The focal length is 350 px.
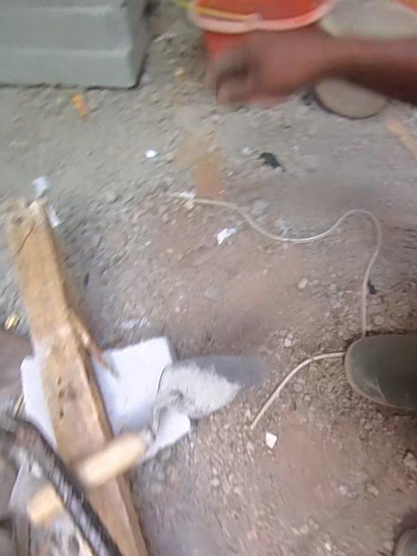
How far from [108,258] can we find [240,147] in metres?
0.382

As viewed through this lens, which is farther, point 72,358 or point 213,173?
point 213,173

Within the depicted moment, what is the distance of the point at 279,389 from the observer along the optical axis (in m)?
0.506

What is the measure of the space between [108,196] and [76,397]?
0.415 metres

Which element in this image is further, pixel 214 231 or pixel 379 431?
pixel 214 231

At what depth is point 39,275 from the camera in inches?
18.28

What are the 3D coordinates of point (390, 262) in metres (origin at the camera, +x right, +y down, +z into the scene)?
(0.318, -0.027, 0.604)

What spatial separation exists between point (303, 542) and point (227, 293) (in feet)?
1.138

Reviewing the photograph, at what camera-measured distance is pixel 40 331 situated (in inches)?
17.17

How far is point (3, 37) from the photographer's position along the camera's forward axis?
719mm

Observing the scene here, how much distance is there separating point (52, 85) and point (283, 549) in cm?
98.0

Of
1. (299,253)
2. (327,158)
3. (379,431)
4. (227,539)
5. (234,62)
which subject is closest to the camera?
(234,62)

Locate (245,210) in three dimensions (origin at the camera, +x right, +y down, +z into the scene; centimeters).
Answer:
(7.2, -13.2, 67.6)

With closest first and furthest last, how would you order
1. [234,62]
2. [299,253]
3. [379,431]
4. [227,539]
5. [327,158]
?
[234,62]
[227,539]
[379,431]
[299,253]
[327,158]

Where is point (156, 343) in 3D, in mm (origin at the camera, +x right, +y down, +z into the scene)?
(-69, 88, 460)

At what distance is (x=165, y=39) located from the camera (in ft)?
2.834

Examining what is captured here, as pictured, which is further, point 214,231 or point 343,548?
point 214,231

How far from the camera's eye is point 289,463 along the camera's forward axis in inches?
18.00

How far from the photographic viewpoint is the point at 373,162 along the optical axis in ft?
2.337

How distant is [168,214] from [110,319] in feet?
0.804

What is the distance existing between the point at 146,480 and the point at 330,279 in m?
0.416

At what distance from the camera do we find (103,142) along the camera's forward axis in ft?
2.478

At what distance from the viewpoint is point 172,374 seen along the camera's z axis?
397 millimetres
